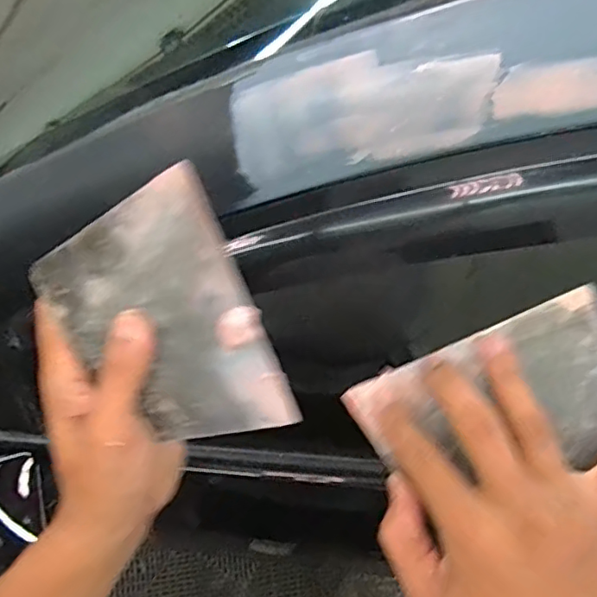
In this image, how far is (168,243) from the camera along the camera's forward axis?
299 mm

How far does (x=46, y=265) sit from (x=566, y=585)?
0.299m

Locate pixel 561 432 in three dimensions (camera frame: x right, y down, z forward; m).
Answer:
(0.142, 0.072, 0.295)

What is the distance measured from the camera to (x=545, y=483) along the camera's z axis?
0.257 metres

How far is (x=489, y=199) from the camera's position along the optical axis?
35.9 centimetres

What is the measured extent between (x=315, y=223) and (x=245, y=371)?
0.391ft

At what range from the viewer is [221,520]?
56.46 inches

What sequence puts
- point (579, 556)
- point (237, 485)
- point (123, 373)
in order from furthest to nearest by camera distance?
point (237, 485) > point (123, 373) > point (579, 556)

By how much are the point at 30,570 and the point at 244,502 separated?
1.184 m

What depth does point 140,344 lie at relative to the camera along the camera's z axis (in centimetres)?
30.3

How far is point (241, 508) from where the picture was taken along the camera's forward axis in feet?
4.748

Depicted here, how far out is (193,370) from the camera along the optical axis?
312mm

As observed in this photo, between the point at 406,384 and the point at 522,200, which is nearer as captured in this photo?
the point at 406,384

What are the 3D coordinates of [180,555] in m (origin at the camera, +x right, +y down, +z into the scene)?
(-0.302, 0.656, 1.411)

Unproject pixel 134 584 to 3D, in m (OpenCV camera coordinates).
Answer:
(-0.409, 0.712, 1.380)

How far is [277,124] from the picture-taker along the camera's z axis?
35.6 cm

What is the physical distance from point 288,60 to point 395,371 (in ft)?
0.659

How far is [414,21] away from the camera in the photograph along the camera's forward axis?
32.9 centimetres

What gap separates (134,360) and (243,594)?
1285 mm

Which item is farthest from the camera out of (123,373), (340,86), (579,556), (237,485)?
(237,485)

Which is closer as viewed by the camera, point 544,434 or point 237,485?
point 544,434

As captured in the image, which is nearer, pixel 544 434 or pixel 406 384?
pixel 544 434

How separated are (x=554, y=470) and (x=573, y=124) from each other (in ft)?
0.630
